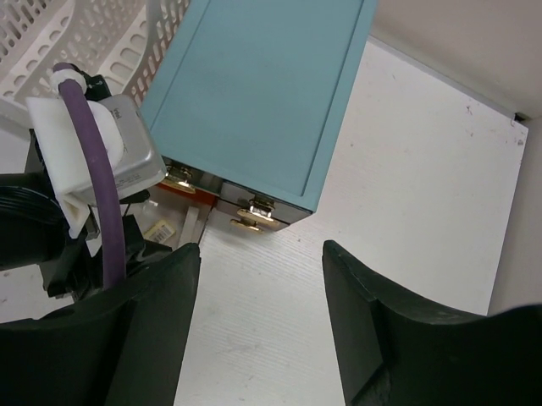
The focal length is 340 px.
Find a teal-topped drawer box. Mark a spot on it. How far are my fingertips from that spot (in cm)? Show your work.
Where the fingertips would meet: at (260, 248), depth: about 14.9 cm
Teal-topped drawer box: at (246, 103), depth: about 28.6 cm
Forward = object depth - fingertip depth = 28.6 - 14.9 = 13.7 cm
Right of the fingertips: about -1.8 cm
Down from the fingertips: about -10.6 cm
Straight-line distance = sqrt(forward^2 + right^2 + down^2) = sqrt(13.7^2 + (-1.8)^2 + (-10.6)^2) = 17.4 cm
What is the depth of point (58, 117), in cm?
14.6
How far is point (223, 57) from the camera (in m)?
0.289
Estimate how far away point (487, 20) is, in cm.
42.8
